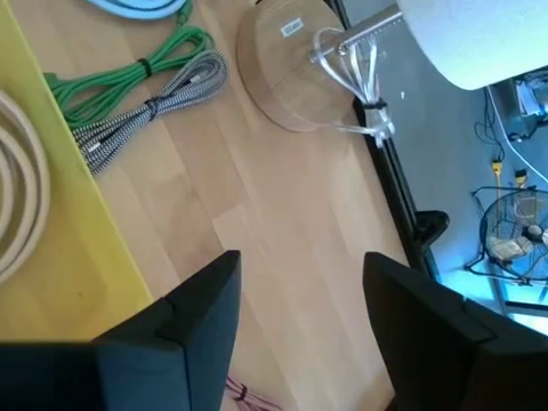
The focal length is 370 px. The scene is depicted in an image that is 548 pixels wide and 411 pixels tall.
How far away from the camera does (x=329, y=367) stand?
16.07 inches

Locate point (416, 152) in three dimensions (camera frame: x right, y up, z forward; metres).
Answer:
(0.824, 0.308, 2.165)

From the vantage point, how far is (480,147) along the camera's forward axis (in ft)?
8.862

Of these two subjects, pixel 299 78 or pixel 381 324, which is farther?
pixel 299 78

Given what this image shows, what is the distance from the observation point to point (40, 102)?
21.5 centimetres

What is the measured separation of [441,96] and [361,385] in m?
2.379

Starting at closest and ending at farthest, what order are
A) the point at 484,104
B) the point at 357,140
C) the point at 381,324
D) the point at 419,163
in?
1. the point at 381,324
2. the point at 357,140
3. the point at 419,163
4. the point at 484,104

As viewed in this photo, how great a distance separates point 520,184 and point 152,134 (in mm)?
3550

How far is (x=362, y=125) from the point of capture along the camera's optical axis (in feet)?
1.468

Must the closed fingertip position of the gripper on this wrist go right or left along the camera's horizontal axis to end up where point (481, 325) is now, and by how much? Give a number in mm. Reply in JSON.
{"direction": "right", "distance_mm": 26}

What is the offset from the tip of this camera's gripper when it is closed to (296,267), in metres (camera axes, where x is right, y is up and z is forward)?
(0.013, -0.046, 0.281)

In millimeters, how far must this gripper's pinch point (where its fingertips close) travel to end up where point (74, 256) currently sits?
214

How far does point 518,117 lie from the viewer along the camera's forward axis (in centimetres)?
304.3

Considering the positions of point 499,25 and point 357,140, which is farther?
point 357,140

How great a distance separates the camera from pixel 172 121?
31.8cm

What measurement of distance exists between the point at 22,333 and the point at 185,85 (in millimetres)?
219

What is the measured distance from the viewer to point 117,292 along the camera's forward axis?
0.905 ft

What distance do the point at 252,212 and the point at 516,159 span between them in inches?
135.78

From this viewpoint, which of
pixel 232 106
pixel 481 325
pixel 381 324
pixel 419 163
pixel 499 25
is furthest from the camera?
pixel 419 163

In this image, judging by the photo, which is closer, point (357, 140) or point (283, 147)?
point (283, 147)

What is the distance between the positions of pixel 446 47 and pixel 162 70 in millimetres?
216

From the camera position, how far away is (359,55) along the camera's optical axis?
0.378 meters

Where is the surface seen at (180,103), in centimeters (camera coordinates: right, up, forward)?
(-7.8, 8.6, 31.2)

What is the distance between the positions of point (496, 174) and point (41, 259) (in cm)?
319.1

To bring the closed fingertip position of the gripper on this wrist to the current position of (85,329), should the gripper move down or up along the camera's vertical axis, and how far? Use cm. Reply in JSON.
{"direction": "down", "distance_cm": 6.9}

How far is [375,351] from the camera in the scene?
0.457m

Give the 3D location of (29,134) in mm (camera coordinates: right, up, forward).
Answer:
(-155, 45, 235)
